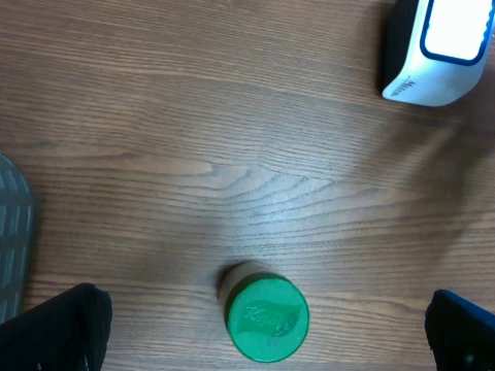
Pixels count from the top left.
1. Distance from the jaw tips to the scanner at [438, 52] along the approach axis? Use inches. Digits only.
11.2
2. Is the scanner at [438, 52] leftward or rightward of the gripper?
right
